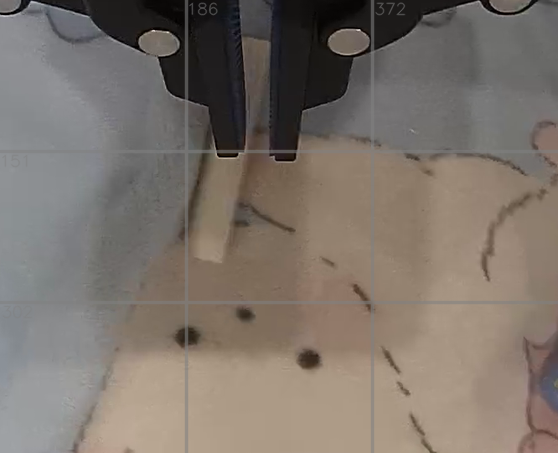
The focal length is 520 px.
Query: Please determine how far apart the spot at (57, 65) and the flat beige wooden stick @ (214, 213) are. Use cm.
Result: around 6.9 centimetres
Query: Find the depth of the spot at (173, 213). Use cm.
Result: around 15.0 centimetres
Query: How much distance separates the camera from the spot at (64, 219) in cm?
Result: around 14.5 centimetres
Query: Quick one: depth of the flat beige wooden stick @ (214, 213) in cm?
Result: around 14.9 centimetres
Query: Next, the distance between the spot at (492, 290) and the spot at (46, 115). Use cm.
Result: around 15.5 centimetres
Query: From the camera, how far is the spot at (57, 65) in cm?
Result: around 14.5 centimetres
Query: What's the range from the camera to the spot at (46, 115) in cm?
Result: around 14.4 centimetres
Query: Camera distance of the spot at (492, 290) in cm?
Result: around 16.5 centimetres
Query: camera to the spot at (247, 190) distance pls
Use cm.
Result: around 15.3 centimetres
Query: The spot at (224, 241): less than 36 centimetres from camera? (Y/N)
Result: Y
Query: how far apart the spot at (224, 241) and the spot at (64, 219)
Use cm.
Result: around 4.9 centimetres
